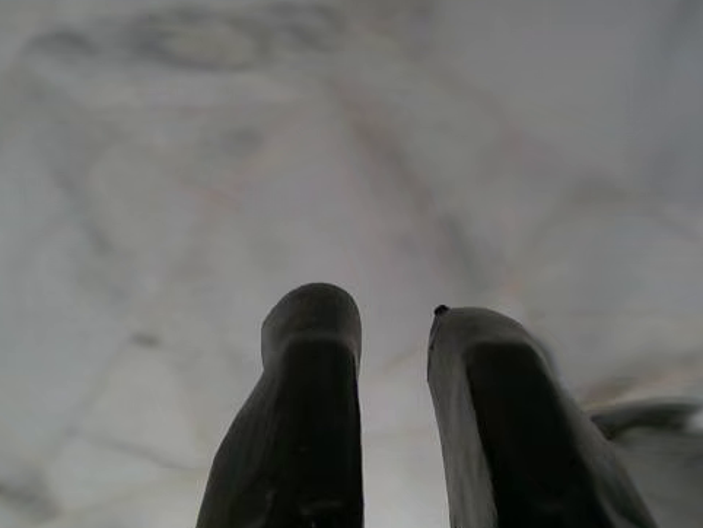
(1) From where this photo was taken, how far away is the point at (293, 50)?
Solution: Estimated at 69.6 cm.
(2) How far back from the lens is the point at (35, 280)?
Solution: Depth: 72.7 cm.
(3) Is the point at (75, 123) nearer than 40 cm to the camera or not?
Solution: No.
(4) What is the distance between the point at (75, 123) and the point at (137, 298), measured point to point?
Solution: That's roughly 25.1 cm.
